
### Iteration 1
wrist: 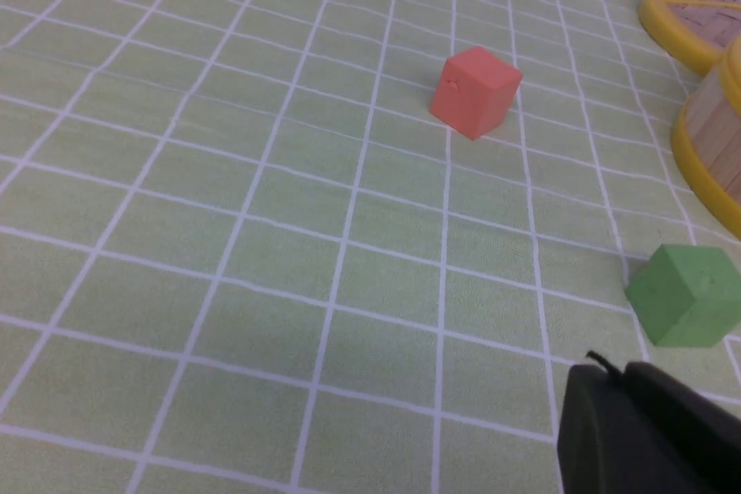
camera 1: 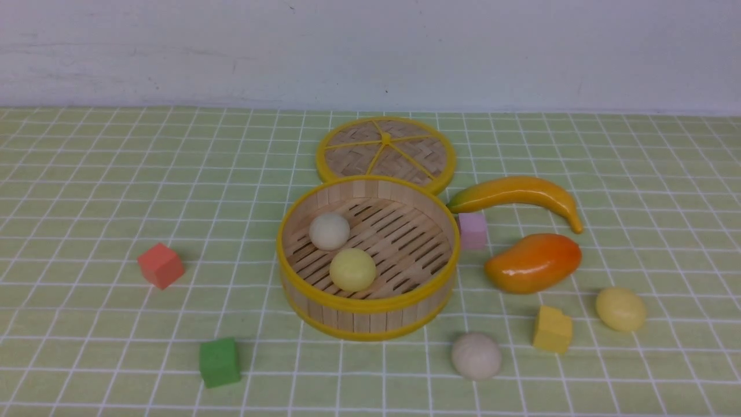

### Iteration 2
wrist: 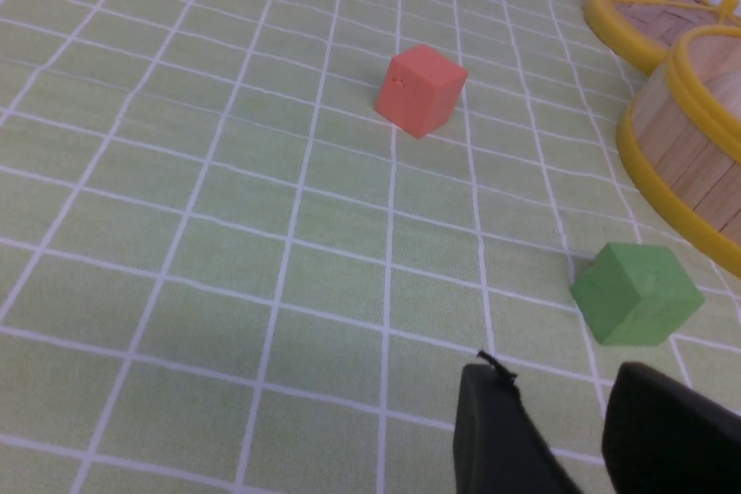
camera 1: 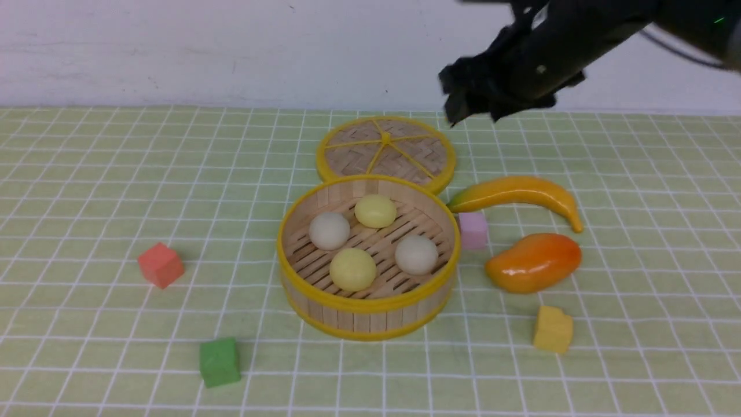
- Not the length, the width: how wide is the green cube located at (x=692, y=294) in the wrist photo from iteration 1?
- 52 mm.
